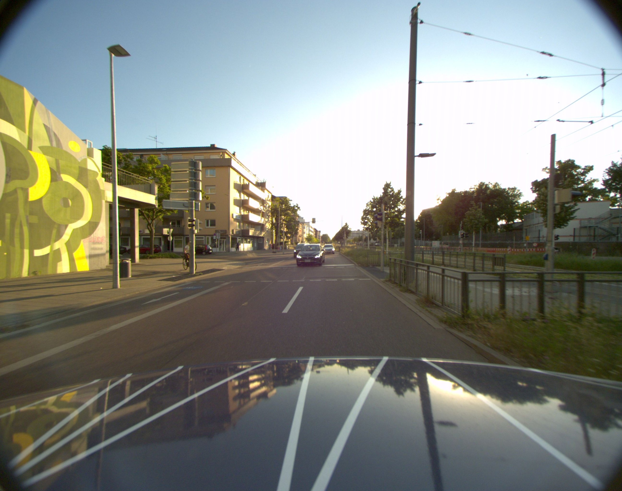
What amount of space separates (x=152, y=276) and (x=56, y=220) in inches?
197

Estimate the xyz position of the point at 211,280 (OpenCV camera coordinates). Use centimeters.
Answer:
(-503, 161, 1090)

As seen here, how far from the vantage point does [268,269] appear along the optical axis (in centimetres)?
1479

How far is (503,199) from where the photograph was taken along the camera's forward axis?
168 ft

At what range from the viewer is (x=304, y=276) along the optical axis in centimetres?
1148

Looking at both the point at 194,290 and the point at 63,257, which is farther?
the point at 63,257

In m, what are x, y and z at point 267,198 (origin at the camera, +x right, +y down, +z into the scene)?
(-10.40, -11.38, 50.64)

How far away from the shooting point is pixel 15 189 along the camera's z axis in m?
9.20

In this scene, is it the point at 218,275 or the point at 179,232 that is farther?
the point at 179,232

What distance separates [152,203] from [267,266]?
33.4 ft

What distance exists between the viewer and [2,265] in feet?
29.0

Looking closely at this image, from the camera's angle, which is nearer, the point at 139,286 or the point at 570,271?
the point at 139,286

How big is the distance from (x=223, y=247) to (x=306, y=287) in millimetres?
32898

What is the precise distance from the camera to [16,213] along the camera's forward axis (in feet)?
30.3

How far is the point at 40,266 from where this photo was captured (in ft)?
32.9

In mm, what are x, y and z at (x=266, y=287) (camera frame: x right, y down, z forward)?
(-1835, 1581, 8740)

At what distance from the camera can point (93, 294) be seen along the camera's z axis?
7.54m

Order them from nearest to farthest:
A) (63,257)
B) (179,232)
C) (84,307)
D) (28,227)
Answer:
1. (84,307)
2. (28,227)
3. (63,257)
4. (179,232)

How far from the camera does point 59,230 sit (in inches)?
422

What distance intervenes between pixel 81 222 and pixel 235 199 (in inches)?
1037

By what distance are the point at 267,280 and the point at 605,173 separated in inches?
2560

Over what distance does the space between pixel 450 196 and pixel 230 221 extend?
7419cm

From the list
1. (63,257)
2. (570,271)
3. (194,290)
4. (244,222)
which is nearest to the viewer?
(194,290)
